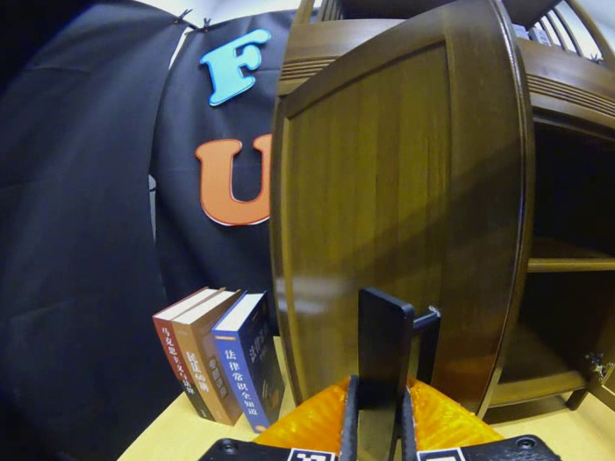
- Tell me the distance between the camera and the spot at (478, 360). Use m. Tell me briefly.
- Around 0.107 metres.
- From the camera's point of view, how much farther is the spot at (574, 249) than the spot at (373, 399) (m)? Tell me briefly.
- 0.196 metres, approximately.
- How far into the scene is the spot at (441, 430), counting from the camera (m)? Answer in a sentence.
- It's 0.066 metres away.
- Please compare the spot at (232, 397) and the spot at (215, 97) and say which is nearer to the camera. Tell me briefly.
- Should be the spot at (232, 397).
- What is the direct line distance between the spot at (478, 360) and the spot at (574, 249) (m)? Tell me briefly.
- Just about 0.408 metres.
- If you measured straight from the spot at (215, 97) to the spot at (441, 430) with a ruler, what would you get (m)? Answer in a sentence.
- That's roughly 0.966 metres.
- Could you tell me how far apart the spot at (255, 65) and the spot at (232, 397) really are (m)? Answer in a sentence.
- The distance is about 0.990 metres.
